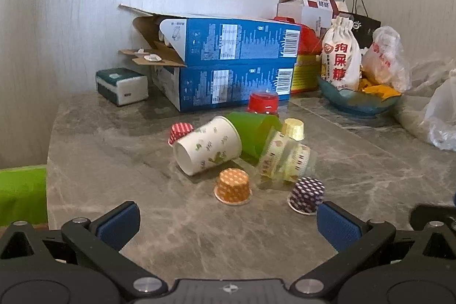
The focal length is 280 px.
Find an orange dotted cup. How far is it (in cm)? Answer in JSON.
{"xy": [232, 189], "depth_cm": 34.5}
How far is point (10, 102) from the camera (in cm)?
58.5
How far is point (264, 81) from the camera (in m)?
0.68
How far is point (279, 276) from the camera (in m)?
0.25
